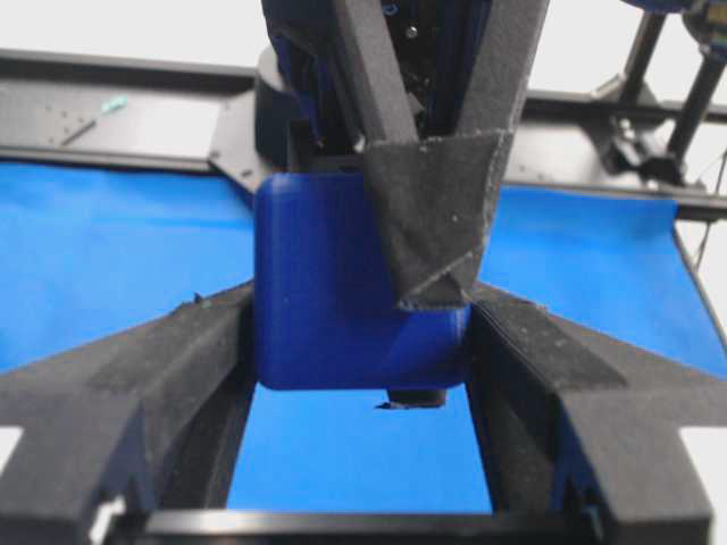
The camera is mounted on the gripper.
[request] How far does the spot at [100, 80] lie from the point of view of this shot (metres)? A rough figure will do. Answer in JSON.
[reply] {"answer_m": 0.73}
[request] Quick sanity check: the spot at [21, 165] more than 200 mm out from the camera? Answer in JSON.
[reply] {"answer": true}
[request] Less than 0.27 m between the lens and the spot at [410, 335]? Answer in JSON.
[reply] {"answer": true}
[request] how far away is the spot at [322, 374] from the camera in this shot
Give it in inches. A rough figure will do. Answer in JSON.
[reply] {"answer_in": 5}
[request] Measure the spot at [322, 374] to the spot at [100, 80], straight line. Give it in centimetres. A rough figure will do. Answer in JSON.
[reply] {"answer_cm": 68}
